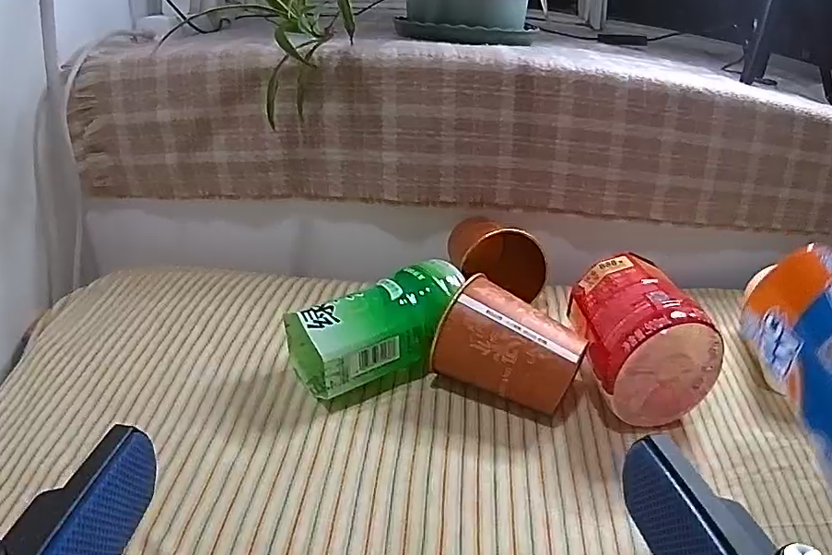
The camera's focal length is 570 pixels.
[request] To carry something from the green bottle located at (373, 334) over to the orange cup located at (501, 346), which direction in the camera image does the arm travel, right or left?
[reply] Right
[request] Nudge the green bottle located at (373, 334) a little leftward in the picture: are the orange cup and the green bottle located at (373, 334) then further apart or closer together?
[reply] Further apart
